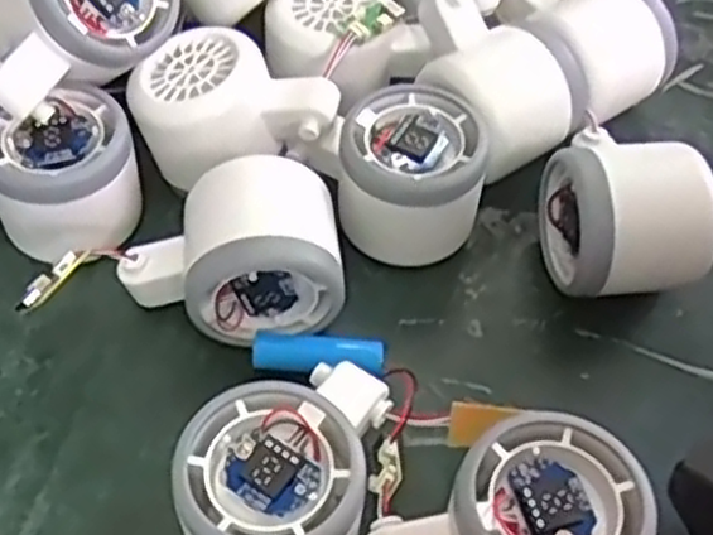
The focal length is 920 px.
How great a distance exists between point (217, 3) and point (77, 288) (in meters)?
0.137

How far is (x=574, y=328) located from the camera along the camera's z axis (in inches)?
14.74

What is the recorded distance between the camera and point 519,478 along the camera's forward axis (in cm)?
28.4

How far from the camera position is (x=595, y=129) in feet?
1.310

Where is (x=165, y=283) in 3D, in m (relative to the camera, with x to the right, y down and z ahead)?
(-0.074, 0.006, 0.356)

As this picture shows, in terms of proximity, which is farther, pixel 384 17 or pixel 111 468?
pixel 384 17

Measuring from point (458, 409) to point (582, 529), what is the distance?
63 millimetres

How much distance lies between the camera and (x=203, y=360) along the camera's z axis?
0.353 m

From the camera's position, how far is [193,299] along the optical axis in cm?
34.0

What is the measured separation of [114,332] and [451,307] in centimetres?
13.7

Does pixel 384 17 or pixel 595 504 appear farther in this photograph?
pixel 384 17

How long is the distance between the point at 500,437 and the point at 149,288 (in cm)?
14.9

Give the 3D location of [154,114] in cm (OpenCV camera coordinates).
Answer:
(-8.0, -6.1, 36.3)

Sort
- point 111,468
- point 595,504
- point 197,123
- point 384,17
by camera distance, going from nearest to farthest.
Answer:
1. point 595,504
2. point 111,468
3. point 197,123
4. point 384,17

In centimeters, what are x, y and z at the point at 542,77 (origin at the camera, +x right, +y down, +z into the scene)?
(7.7, -7.9, 38.4)

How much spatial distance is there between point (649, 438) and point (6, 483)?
0.236 metres

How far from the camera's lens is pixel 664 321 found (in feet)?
1.234

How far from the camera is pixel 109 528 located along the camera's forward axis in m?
0.314

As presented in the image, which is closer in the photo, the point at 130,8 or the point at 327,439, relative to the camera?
the point at 327,439

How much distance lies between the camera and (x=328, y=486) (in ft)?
0.911

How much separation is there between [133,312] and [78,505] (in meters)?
0.081

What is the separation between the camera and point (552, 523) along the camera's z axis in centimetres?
27.5

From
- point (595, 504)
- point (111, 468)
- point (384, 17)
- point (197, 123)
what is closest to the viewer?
point (595, 504)
